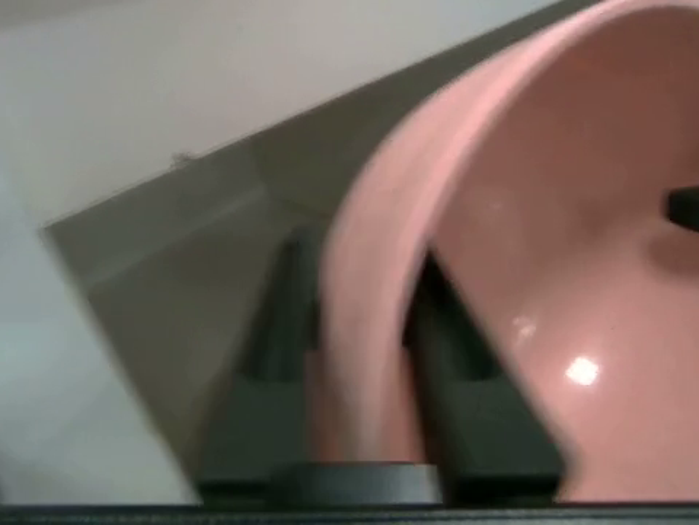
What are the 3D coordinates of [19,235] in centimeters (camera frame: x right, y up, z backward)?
(-7.1, 0.6, -9.8)

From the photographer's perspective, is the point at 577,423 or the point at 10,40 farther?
the point at 577,423

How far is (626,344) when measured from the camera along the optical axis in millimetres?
167

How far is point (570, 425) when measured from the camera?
164 mm

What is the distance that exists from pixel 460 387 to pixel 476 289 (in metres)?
0.084

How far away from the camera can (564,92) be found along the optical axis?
125 mm

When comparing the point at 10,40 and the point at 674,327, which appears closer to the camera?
the point at 10,40

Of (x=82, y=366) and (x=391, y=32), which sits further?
(x=391, y=32)

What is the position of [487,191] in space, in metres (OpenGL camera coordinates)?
(0.041, 0.021, -0.147)

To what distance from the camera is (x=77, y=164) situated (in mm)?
106

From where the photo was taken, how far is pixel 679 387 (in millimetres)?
160

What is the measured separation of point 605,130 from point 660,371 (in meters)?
0.084

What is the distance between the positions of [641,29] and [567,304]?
0.093 m

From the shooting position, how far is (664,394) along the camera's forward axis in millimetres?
161

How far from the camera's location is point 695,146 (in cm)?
13.6

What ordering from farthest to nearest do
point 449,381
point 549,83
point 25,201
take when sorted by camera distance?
point 549,83 → point 25,201 → point 449,381

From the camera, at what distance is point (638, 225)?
0.521 ft

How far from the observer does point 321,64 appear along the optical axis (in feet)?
0.489

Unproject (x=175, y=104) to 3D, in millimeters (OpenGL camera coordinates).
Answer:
(-44, 40, -118)

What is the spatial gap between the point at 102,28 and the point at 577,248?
0.498 feet

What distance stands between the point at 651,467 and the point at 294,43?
6.73 inches

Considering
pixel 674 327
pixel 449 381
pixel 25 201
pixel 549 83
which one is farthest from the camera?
pixel 674 327

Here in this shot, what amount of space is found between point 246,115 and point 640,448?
161 millimetres
